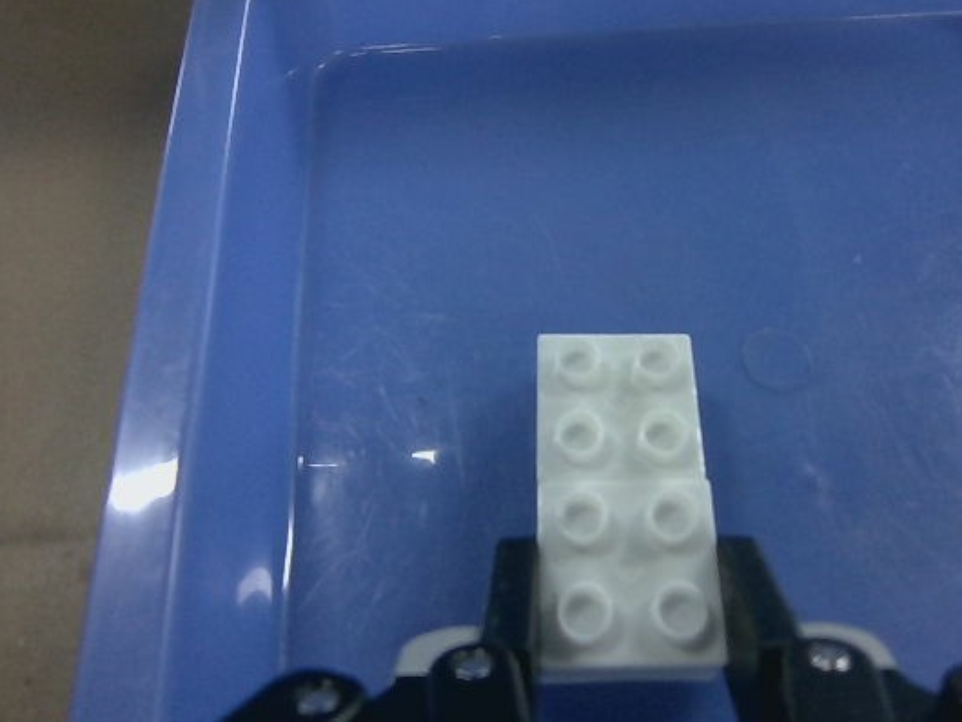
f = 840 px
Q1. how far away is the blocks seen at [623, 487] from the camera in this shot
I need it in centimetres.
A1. Its depth is about 15.5 centimetres.

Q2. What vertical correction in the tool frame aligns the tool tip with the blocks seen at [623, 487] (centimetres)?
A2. Estimate: 2.2 centimetres up.

